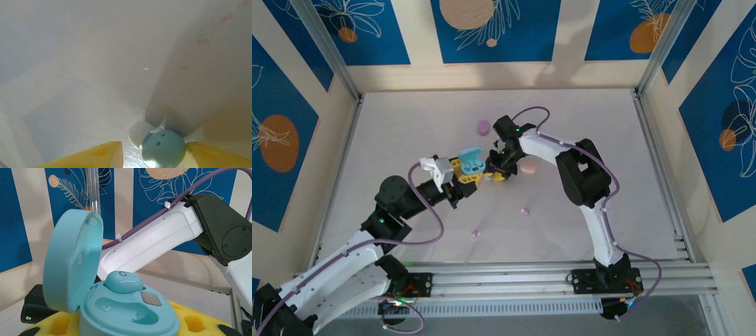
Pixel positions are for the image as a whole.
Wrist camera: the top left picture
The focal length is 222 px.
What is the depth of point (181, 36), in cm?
6.8
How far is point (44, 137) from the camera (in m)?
0.199
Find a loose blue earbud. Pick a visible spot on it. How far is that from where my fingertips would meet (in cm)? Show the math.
Where the fingertips would meet: at (154, 151), depth ≈ 9.4 cm
Loose blue earbud: at (163, 149), depth ≈ 8.5 cm
Ahead = object depth - fingertip depth = 8.5 - 9.4 = -0.9 cm
Right of the fingertips ≈ 0.4 cm
Down from the fingertips ≈ -0.4 cm
Total distance = sqrt(ahead^2 + right^2 + down^2) = sqrt((-0.9)^2 + 0.4^2 + (-0.4)^2) = 1.1 cm
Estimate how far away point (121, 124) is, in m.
0.114
